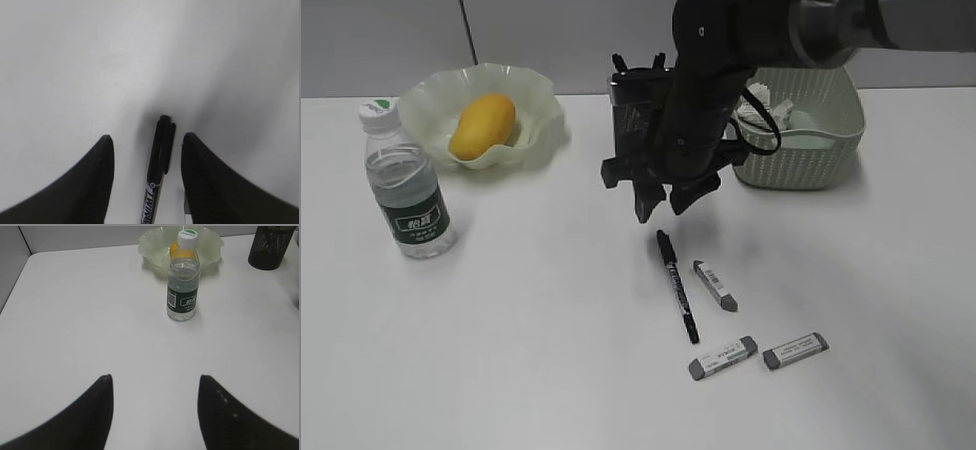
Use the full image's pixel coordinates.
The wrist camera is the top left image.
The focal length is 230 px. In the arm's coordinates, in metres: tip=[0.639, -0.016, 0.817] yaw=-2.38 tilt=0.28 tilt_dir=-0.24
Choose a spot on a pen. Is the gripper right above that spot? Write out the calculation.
Pen: pixel (159, 163)
Spot straight below the gripper: (154, 131)
Error right in the image ≈ 0.003 m
Error up in the image ≈ -0.023 m
Image right, in the arm's axes = (cos(yaw), sin(yaw)) = (cos(-2.38), sin(-2.38)) = (-0.724, -0.690)
Image up, in the arm's axes = (-sin(yaw), cos(yaw)) = (0.690, -0.724)
Move = error right × image right + error up × image up = 0.003 × (-0.724, -0.690) + (-0.023) × (0.690, -0.724) = (-0.018, 0.015) m
Target = tip + move = (0.639, -0.016) + (-0.018, 0.015) = (0.621, -0.001) m
Distance to move = √((-0.018)² + 0.015²) = 0.023 m
Lined up (within 0.02 m)? 0.023 ≥ 0.02, so no
